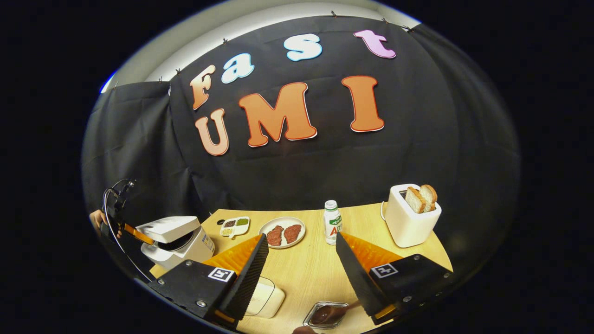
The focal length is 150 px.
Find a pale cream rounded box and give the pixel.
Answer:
[266,298]

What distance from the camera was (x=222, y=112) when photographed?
0.714 m

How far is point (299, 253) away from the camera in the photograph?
1.437ft

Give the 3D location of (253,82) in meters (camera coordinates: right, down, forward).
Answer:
(-0.227, -0.504, 0.606)

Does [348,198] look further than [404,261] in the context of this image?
Yes

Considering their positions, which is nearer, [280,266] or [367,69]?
[280,266]

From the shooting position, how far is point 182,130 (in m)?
0.894

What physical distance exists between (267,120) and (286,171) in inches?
11.81

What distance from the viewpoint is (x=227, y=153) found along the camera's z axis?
82.1 centimetres

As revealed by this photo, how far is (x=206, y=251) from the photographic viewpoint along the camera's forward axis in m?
0.396

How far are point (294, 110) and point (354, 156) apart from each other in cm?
35.2

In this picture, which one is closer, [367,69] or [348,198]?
[367,69]

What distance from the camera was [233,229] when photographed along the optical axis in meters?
0.630

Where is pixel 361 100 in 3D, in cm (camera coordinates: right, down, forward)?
(26.8, -33.4, 53.0)

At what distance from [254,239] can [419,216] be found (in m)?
0.373

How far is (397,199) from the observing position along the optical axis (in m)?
0.371

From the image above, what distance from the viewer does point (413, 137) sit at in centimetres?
51.0

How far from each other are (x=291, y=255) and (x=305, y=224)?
19.4 cm

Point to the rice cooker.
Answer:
[178, 240]
